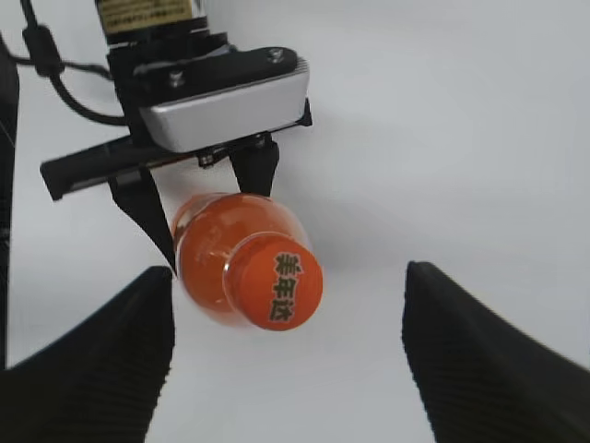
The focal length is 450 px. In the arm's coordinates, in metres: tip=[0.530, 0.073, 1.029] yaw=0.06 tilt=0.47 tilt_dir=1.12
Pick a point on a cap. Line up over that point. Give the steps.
Cap: at (277, 281)
Spot straight below the gripper: (275, 284)
Gap right in the image ≈ 0.001 m
Gap up in the image ≈ 0.001 m
Image right, in the arm's axes = (cos(yaw), sin(yaw)) = (cos(0.06), sin(0.06)) = (0.998, 0.060)
Image up, in the arm's axes = (-sin(yaw), cos(yaw)) = (-0.060, 0.998)
Move = gap right × image right + gap up × image up = 0.001 × (0.998, 0.060) + 0.001 × (-0.060, 0.998) = (0.001, 0.001) m
New position = tip + move = (0.530, 0.073) + (0.001, 0.001) = (0.531, 0.074) m
Length of the move = √(0.001² + 0.001²) = 0.001 m
Lined up before the move (within 0.02 m)? 0.001 < 0.02, so yes
